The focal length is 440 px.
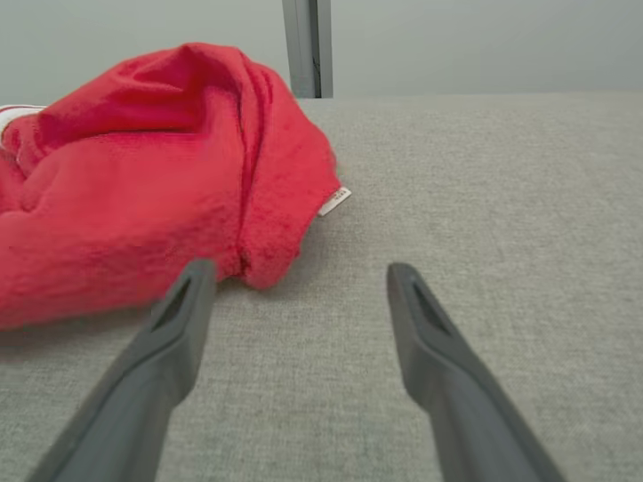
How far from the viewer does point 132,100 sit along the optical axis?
210mm

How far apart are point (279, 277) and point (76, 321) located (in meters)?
0.09

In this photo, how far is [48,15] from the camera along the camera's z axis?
630mm

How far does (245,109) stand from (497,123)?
0.640ft

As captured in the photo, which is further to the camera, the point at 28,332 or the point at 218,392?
the point at 28,332

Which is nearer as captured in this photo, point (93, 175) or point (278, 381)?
point (278, 381)

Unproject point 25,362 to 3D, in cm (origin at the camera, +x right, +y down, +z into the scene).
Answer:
(-11.6, 4.8, 16.4)

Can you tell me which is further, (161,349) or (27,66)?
(27,66)

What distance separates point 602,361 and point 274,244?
0.12 meters

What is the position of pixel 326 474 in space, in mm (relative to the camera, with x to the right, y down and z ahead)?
(2, 71, 130)

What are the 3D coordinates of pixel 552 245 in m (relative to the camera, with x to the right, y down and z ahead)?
(0.104, 0.002, 0.199)

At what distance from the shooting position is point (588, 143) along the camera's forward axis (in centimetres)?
27.3

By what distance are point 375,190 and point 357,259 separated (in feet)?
0.18

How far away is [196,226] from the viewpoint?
16.4 centimetres

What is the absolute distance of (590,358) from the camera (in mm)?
155

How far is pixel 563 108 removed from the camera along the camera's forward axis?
323 mm

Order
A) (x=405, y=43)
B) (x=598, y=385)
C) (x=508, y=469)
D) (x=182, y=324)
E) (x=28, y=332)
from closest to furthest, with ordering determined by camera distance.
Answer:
(x=508, y=469) < (x=182, y=324) < (x=598, y=385) < (x=28, y=332) < (x=405, y=43)

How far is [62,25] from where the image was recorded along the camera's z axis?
0.64m

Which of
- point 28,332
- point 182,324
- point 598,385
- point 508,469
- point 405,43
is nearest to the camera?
point 508,469

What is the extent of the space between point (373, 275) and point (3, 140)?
0.22 meters

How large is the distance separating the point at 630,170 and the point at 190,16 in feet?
1.92

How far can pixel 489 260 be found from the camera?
193 mm

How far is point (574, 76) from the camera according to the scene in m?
0.61
